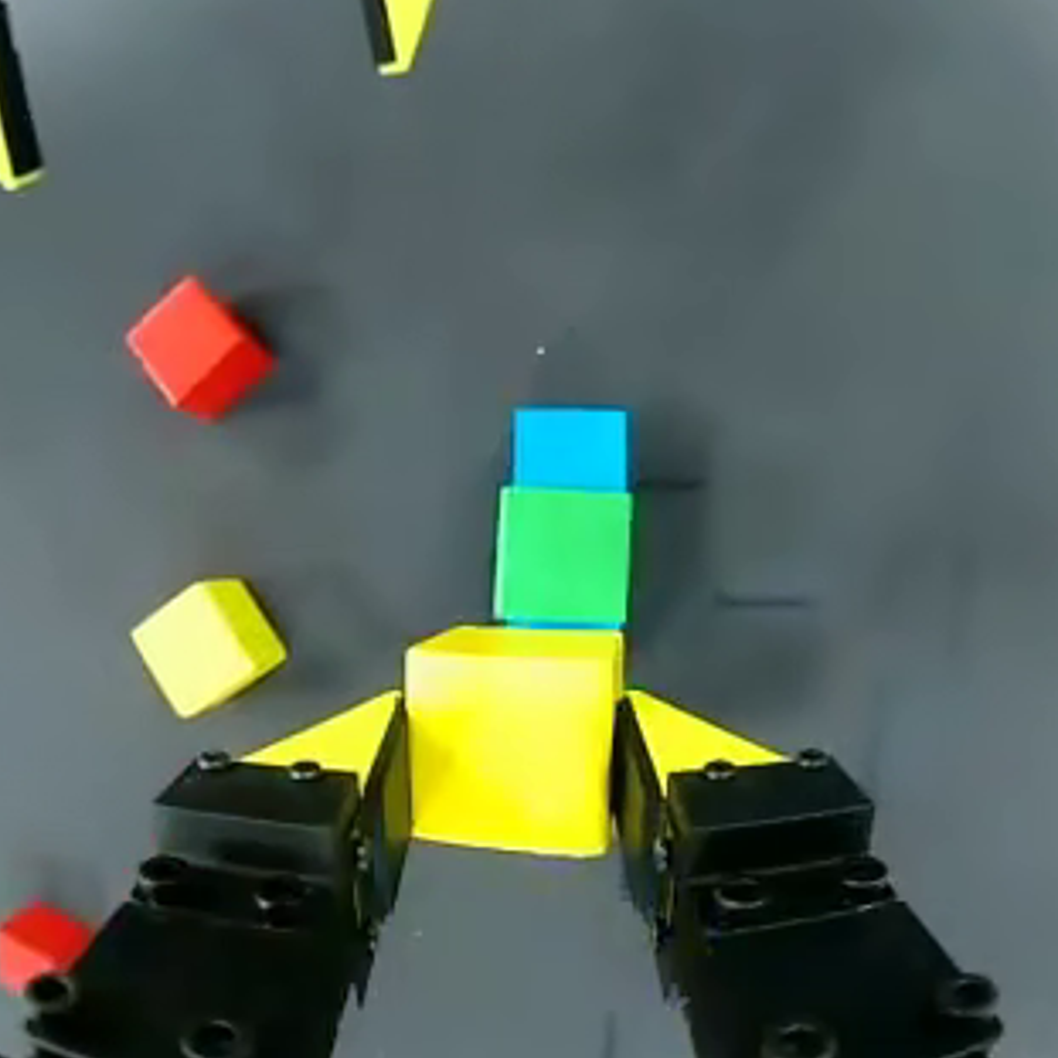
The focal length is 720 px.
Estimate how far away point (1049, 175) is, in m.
0.246
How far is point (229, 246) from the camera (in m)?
0.232
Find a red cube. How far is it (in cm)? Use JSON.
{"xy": [195, 348], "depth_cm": 19.7}
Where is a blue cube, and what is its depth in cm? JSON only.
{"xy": [566, 447], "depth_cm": 19.3}
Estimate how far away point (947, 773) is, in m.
0.209
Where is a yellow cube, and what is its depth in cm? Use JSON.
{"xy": [212, 644], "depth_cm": 18.3}
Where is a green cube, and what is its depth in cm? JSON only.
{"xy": [559, 535], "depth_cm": 16.1}
